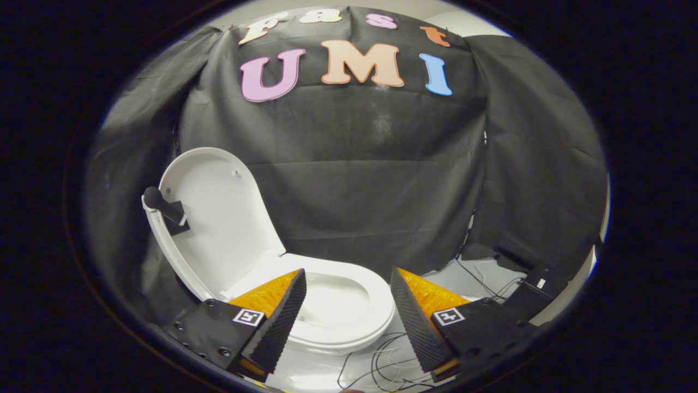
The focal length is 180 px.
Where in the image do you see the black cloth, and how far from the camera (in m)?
(381, 180), 0.750 m

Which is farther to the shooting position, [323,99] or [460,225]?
[460,225]

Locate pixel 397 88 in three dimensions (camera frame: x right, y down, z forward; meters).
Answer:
(0.189, -0.562, 0.590)

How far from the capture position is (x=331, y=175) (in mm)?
702

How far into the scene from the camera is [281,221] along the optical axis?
71.7cm

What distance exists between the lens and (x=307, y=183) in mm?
693

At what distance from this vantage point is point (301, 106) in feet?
1.908

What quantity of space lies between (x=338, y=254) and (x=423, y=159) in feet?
2.098

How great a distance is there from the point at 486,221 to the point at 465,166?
476 millimetres

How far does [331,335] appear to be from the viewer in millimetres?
229

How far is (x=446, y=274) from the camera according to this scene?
826mm

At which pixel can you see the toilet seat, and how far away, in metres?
(376,295), 0.333 metres

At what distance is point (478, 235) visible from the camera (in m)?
0.973

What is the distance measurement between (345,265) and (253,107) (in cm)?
75.5

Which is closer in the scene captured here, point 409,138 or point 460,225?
point 409,138

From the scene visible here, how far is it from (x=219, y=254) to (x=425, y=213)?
84.7 centimetres

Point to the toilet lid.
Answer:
(217, 218)

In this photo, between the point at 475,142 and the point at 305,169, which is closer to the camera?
the point at 305,169

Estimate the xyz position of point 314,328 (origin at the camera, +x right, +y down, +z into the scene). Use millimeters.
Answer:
(-71, 262, 243)

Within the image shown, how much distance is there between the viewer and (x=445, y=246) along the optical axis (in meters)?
0.886
